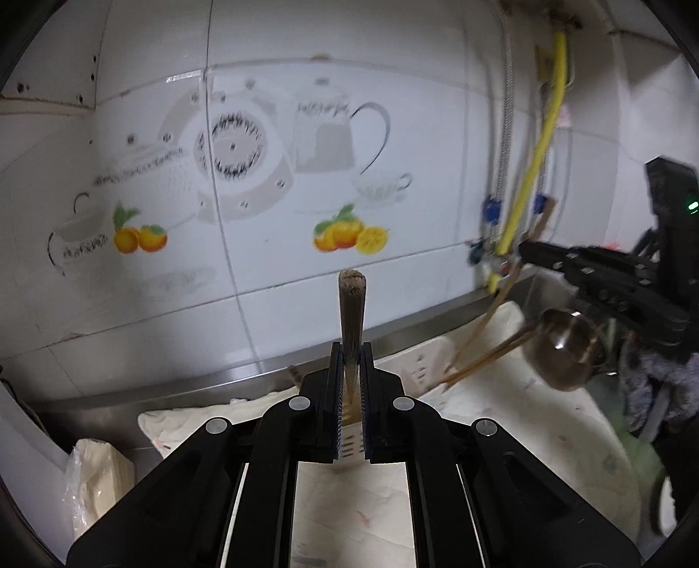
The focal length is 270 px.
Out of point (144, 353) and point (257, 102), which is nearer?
point (257, 102)

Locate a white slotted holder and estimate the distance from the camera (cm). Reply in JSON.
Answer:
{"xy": [349, 445], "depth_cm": 26.7}

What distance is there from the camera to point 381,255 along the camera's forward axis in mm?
357

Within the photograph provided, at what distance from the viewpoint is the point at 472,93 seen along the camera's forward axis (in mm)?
289

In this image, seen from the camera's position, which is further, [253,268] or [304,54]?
[253,268]

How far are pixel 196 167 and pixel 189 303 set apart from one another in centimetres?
15.2

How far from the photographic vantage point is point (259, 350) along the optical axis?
0.343m

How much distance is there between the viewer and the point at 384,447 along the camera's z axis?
0.062m

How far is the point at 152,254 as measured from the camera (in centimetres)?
22.6

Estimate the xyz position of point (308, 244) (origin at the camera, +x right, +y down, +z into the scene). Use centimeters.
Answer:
(-5.0, -4.4, 30.5)

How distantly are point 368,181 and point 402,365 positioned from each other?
23.1 cm

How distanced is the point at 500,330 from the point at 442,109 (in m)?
0.451

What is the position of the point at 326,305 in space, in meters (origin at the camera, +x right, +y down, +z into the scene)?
(-0.034, 0.031, 0.357)

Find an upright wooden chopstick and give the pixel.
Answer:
[351, 306]

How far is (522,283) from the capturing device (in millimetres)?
537

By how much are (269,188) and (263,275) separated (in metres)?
0.099

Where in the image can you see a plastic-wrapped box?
(98, 476)

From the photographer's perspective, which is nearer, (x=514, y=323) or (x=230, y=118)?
(x=230, y=118)

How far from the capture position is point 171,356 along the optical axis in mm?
287

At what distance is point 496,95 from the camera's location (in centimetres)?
30.4
